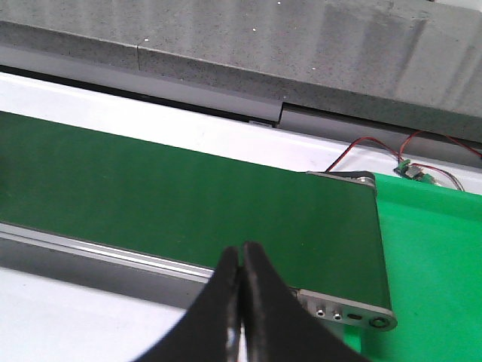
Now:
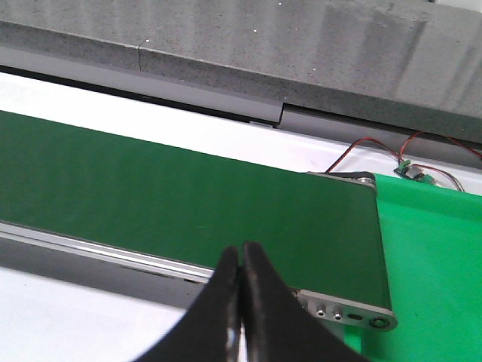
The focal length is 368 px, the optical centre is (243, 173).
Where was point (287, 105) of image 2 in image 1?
[286, 104]
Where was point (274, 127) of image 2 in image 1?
[274, 126]
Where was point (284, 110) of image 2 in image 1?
[283, 109]
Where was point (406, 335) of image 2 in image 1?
[406, 335]
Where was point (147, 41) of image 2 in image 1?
[146, 40]
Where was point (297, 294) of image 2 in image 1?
[296, 294]
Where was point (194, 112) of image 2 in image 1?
[194, 112]
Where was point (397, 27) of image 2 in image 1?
[396, 26]
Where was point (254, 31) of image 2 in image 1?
[254, 30]
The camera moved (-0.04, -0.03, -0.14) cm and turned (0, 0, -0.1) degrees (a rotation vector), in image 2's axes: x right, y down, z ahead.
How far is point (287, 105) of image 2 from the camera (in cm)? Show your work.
Match in image 1: (286, 104)
Lens distortion: small
Without the rotation = (286, 104) rotated by (0, 0, 0.1) degrees = (286, 104)
Shift in x = 286 - 287 = -1 px, too small to triangulate
Depth ≈ 56.1 cm
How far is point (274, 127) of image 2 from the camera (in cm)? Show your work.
Match in image 1: (274, 126)
Lens distortion: small
Without the rotation = (274, 126) rotated by (0, 0, 0.1) degrees = (274, 126)
Shift in y = 126 - 127 = -1 px, too small to triangulate
Depth ≈ 58.9 cm
